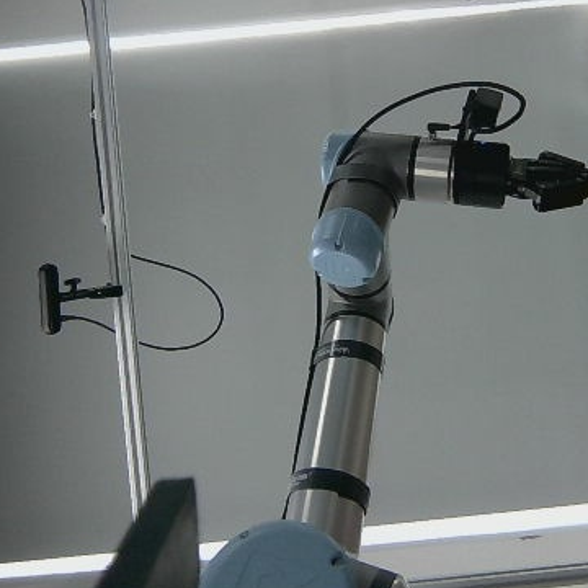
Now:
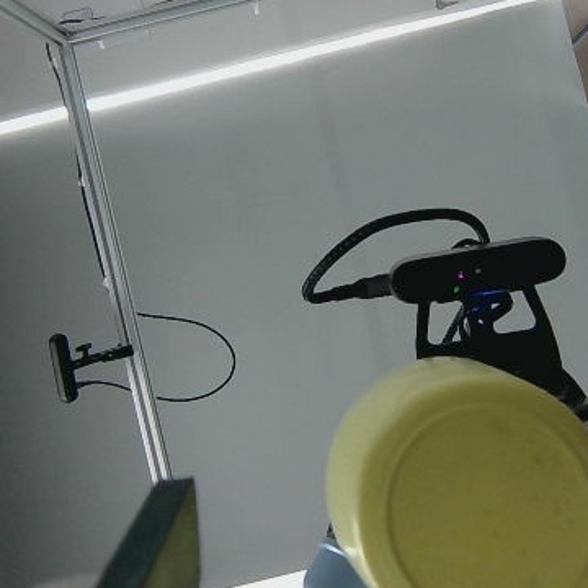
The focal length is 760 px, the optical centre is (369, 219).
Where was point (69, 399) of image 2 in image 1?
[51, 331]
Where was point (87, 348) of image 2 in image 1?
[76, 283]
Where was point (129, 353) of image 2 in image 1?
[118, 294]
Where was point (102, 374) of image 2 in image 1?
[87, 311]
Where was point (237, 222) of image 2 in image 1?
[235, 183]
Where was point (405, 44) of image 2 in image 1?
[429, 29]
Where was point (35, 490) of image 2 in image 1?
out of view
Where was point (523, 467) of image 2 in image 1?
moved
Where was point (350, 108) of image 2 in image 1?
[364, 85]
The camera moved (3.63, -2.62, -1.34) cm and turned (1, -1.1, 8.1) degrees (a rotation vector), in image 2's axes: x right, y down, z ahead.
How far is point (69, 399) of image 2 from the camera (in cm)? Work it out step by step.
Match in image 1: (51, 331)
Lens distortion: small
Without the rotation = (51, 331) rotated by (-1, 1.1, -8.1) degrees = (87, 386)
Shift in x = 87 − 69 = 18 px
Pixels from centre = 87 − 369 = -282 px
Depth = (focal length × move right − pixels from centre × move ahead) / shift = (760 × 3.63 − (-282) × (-1.34)) / 18 = (2758.8 − 377.88) / 18 = 2380.92 / 18 = 132.3 cm
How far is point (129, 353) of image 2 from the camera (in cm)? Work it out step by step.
Match in image 1: (118, 294)
Lens distortion: small
Without the rotation = (118, 294) rotated by (-1, 1.1, -8.1) degrees = (147, 340)
Shift in x = 147 − 129 = 18 px
Pixels from centre = 147 − 369 = -222 px
Depth = (focal length × move right − pixels from centre × move ahead) / shift = (760 × 3.63 − (-222) × (-1.34)) / 18 = (2758.8 − 297.48) / 18 = 2461.32 / 18 = 136.7 cm
